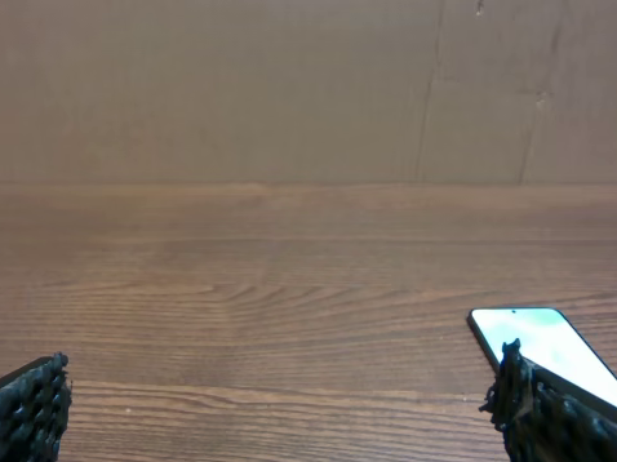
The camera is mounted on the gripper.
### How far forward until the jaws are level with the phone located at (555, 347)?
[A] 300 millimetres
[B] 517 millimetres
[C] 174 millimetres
[C]

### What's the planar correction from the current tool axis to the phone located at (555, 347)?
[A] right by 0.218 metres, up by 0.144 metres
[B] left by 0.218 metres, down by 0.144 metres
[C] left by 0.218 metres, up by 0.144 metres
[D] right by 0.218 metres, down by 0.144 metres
[D]

